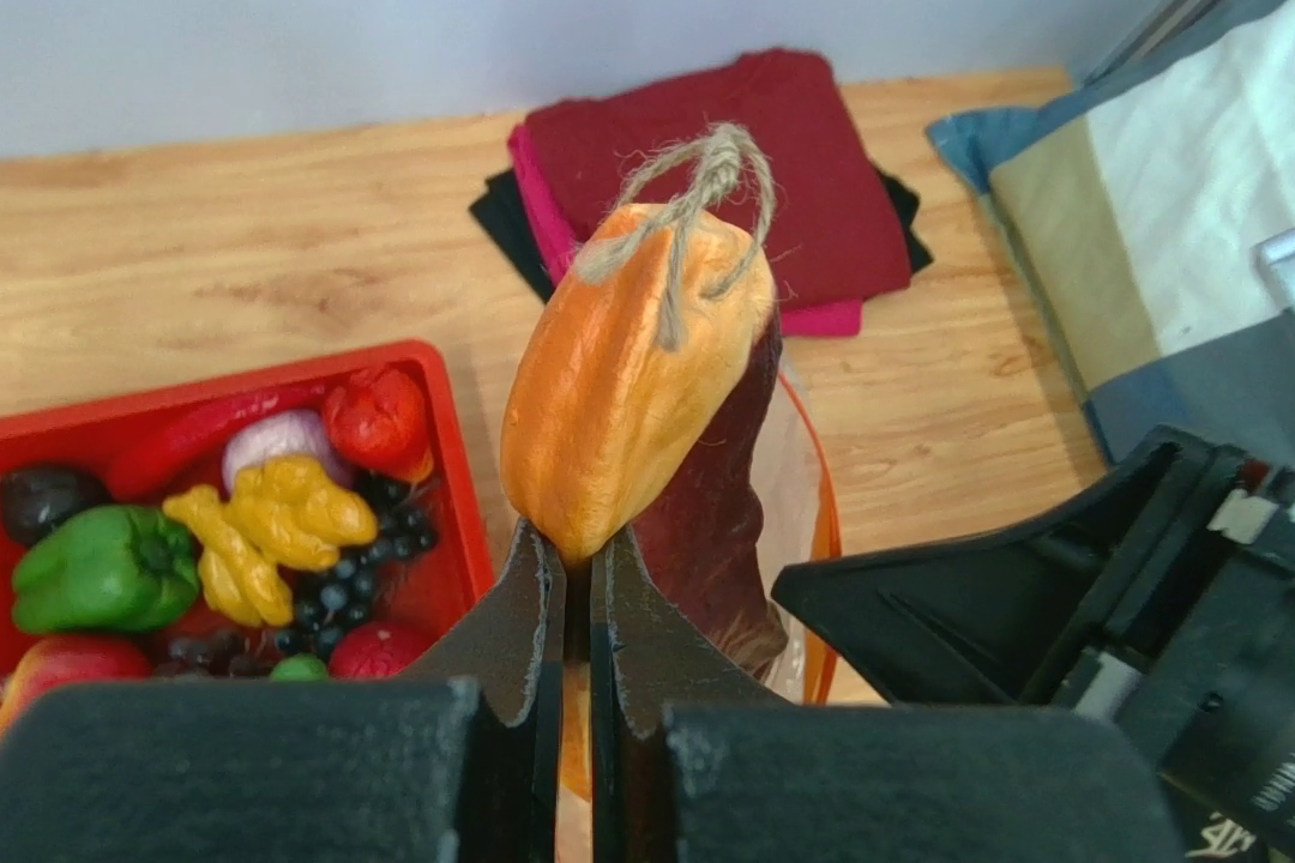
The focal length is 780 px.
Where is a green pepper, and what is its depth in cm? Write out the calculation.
Pixel: (106, 567)
Opposite edges: (105, 505), (107, 632)
Apparent span = √((107 - 105)² + (632 - 505)²) = 127 px
Real span ≈ 7.1 cm
Distance = focal length · real span / apparent span = 780 · 7.1 / 127 = 43.6 cm
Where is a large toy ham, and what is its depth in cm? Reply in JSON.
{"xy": [628, 378], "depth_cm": 11.1}
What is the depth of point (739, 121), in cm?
60.5
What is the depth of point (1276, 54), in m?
0.464
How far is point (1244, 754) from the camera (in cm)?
16.0
